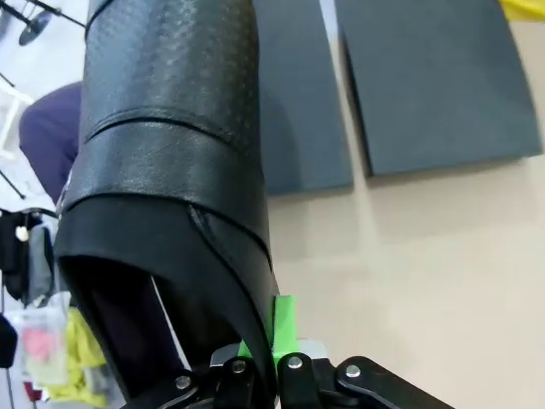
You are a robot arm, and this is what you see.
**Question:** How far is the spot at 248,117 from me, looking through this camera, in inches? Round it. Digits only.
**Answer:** 5

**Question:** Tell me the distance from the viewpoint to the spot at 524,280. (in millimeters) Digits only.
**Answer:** 350

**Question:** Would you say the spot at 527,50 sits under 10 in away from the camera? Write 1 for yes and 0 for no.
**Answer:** 0

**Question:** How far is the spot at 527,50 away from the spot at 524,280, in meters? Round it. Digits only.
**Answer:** 0.35

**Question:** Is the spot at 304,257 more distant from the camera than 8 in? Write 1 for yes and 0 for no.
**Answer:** 1

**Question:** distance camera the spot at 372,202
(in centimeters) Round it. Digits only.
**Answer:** 42

